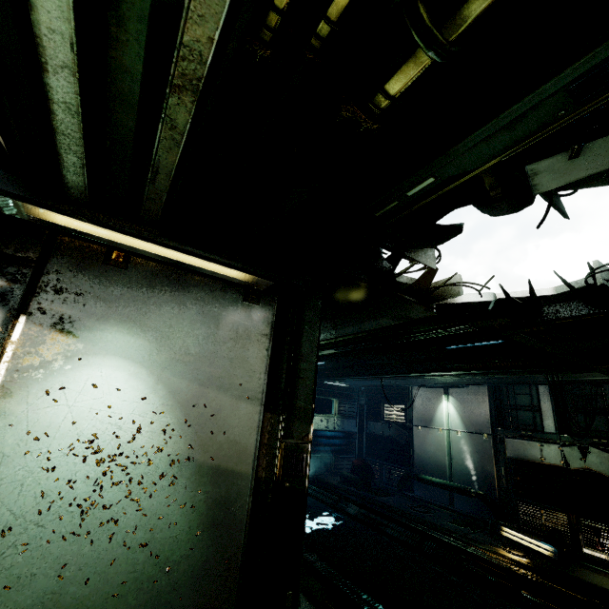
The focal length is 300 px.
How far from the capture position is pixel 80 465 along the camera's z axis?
1.74 metres

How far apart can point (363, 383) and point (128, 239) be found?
14718mm

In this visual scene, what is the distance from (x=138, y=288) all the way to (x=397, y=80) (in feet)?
6.33

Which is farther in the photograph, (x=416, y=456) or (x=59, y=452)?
(x=416, y=456)

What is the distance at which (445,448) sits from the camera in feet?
39.3

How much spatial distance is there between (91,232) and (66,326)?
600 millimetres

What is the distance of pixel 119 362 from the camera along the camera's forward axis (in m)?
1.95

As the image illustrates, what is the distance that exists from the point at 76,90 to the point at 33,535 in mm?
2096

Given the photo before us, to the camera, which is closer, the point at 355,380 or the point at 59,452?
the point at 59,452

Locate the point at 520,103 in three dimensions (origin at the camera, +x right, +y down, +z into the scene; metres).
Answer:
(0.99, -0.92, 1.39)

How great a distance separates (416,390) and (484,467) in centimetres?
336

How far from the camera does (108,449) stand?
5.98ft

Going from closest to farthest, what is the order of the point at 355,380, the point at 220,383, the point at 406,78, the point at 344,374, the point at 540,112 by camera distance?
the point at 406,78, the point at 540,112, the point at 220,383, the point at 344,374, the point at 355,380

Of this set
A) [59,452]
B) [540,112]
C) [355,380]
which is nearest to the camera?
[540,112]

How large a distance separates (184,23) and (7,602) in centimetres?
256

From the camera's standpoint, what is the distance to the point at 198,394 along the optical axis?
216 cm

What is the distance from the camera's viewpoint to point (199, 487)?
80.0 inches

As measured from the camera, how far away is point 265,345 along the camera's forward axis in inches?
99.3

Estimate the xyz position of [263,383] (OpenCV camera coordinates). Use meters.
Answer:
(-0.33, 0.63, 2.44)

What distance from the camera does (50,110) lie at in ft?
3.70

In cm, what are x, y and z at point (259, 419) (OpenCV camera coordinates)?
(-35, 89, 236)

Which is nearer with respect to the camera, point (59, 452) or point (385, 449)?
point (59, 452)

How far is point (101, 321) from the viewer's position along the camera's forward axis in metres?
1.95
